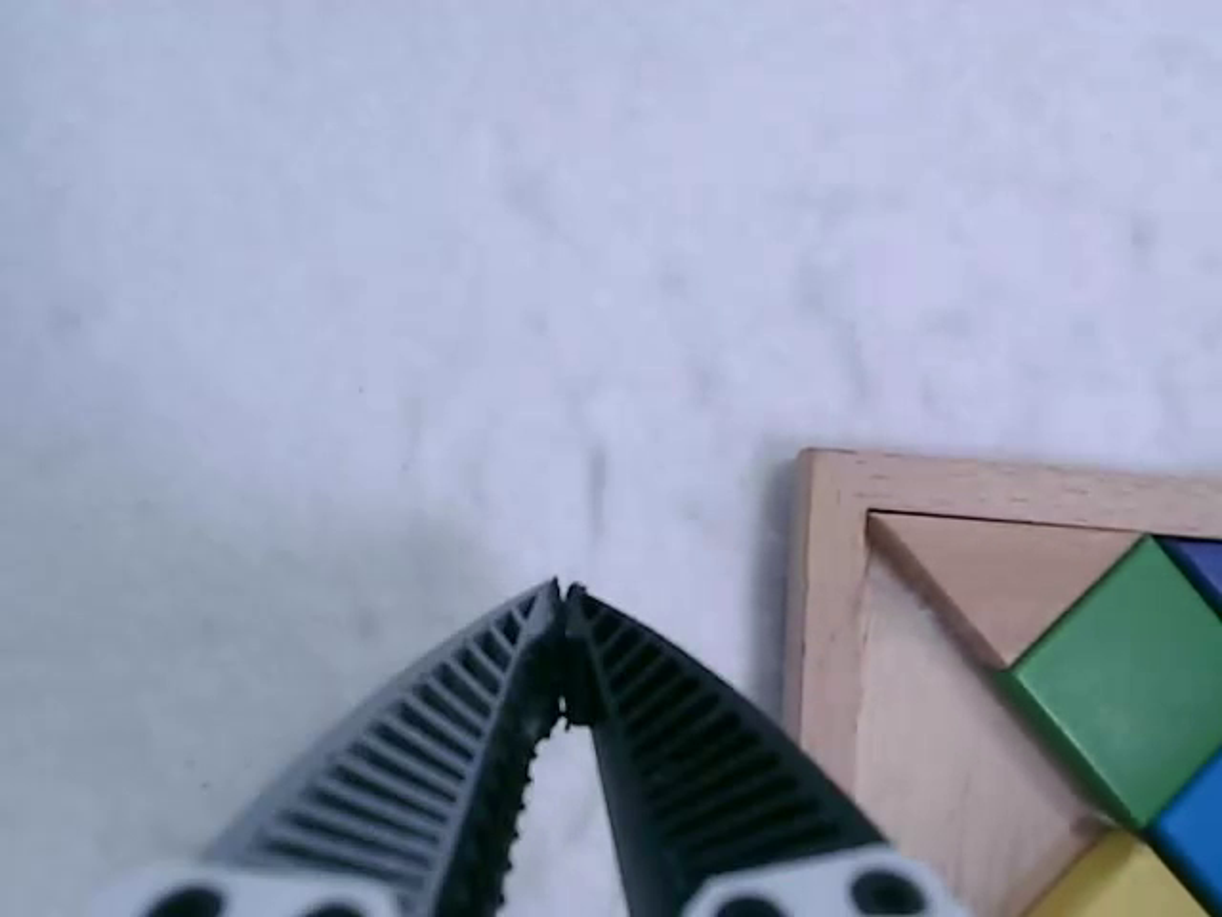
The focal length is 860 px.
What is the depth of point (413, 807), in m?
0.09
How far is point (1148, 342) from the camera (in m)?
0.16
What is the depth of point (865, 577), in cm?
14.5
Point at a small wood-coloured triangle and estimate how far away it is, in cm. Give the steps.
Pixel: (995, 574)
Edges: (994, 665), (1004, 522)
Span in pixels = sqrt((1004 - 994)^2 + (665 - 522)^2) = 143 px
Actual span ≈ 2.3 cm
Depth = focal length * actual span / span in pixels = 860 * 2.3 / 143 = 13.8 cm
